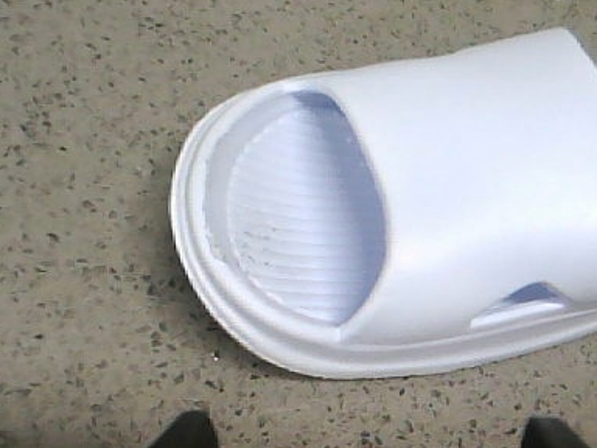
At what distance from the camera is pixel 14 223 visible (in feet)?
0.692

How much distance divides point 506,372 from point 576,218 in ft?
0.188

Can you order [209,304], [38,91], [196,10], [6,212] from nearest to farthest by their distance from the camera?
[209,304] < [6,212] < [38,91] < [196,10]

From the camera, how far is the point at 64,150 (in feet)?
0.742

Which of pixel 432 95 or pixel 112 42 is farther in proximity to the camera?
pixel 112 42

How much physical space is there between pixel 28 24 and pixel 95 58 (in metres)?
0.021

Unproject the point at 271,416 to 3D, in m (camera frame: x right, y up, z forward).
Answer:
(-0.007, -0.051, 0.202)

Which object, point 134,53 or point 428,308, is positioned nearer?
point 428,308

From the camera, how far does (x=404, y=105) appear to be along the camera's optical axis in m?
0.211

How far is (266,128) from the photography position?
0.729 feet

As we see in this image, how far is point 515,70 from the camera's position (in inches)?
8.71

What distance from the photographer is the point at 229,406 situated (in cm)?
20.1

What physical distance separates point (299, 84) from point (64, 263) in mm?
82

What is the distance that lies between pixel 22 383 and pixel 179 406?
0.037 m

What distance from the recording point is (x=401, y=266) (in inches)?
7.36

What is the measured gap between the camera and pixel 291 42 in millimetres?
273

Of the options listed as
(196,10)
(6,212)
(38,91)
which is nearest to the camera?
(6,212)

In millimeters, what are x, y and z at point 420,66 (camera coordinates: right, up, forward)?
(36, 47, 226)

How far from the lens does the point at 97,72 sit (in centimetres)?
24.3

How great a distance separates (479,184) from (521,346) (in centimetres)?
5.5

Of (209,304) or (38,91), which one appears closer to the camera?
(209,304)

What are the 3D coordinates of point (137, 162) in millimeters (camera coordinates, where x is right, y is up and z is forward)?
(-46, 18, 231)

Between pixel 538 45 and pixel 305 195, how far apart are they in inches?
3.37
